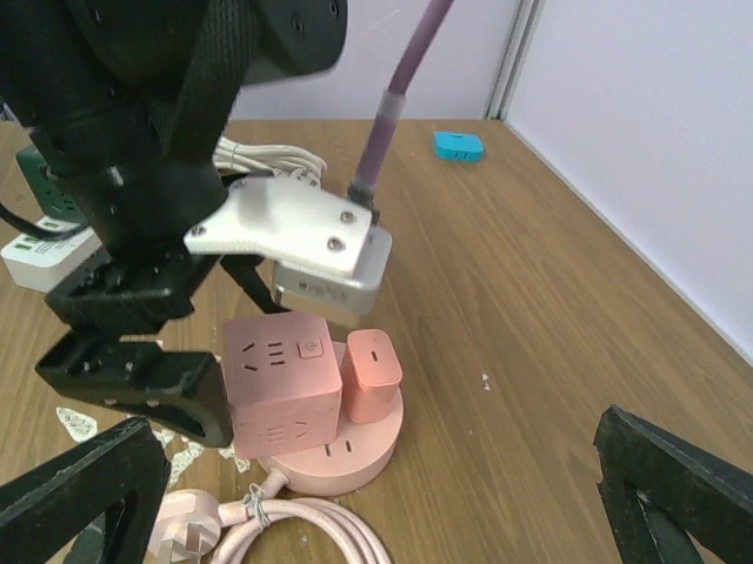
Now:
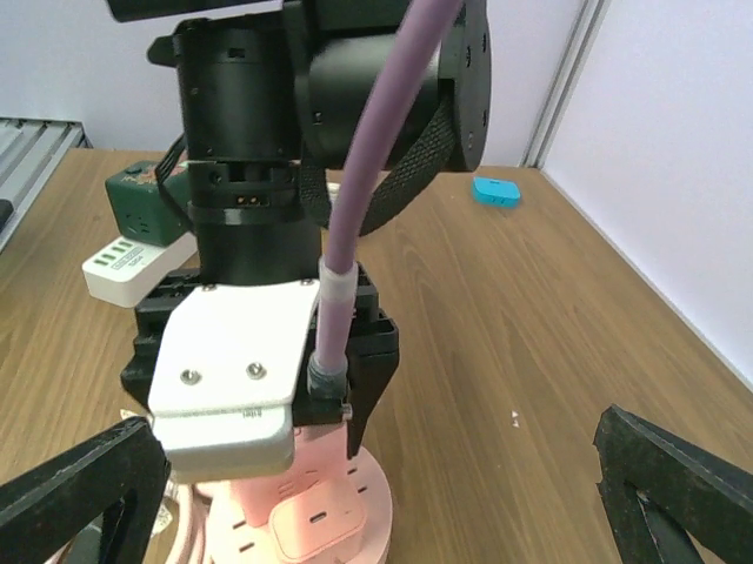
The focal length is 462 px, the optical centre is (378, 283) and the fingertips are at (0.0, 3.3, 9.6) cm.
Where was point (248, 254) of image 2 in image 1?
[142, 214]
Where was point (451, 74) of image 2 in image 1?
out of view
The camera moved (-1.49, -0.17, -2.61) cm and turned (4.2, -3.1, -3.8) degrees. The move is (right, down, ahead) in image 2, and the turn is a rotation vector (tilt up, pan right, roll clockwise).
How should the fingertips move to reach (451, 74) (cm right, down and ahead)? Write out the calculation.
Same point in image 1: out of view, so can't triangulate
Estimated depth: about 13.7 cm
Right of the camera = (x - centre x) * depth / focal length = (451 - 378) * 13.7 / 462 = 2.2 cm
Down from the camera = (y - centre y) * depth / focal length = (74 - 283) * 13.7 / 462 = -6.2 cm
Offset = (right, down, depth) - fingertips = (2.2, -6.2, 13.7) - (0.0, 3.3, 9.6) = (2.2, -9.5, 4.1) cm
Is that point where the fingertips would close? no
